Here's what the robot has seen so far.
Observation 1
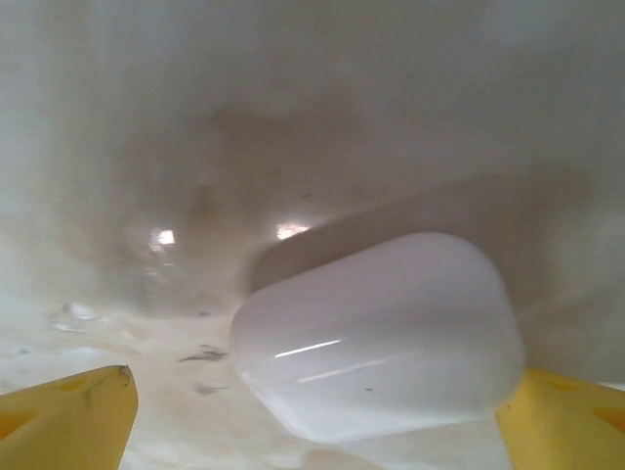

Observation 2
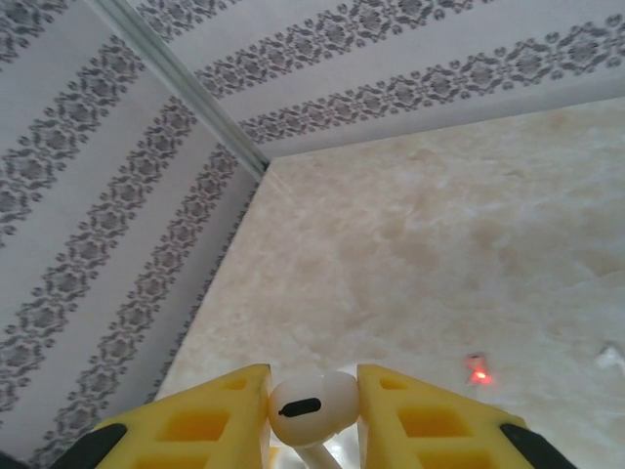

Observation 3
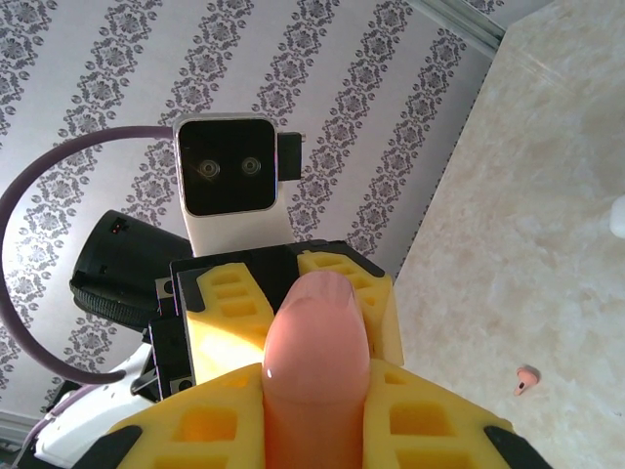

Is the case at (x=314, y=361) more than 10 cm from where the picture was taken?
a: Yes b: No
b: No
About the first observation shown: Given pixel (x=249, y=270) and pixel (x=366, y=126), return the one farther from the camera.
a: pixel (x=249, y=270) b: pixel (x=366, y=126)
a: pixel (x=249, y=270)
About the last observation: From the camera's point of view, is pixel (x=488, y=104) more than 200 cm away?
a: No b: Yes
a: No
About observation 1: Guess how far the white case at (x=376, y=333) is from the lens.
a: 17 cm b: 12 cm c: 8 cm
c: 8 cm
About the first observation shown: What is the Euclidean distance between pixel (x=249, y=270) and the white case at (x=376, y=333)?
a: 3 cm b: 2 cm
a: 3 cm
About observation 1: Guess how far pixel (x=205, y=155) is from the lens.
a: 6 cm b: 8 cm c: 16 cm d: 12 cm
b: 8 cm
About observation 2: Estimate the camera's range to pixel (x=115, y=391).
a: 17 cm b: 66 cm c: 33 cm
b: 66 cm
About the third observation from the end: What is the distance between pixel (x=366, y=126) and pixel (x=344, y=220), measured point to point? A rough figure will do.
2 cm.
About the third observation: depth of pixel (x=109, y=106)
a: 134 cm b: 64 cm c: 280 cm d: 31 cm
b: 64 cm
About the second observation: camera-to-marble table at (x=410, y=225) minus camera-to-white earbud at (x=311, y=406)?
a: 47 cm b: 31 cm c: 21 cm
a: 47 cm
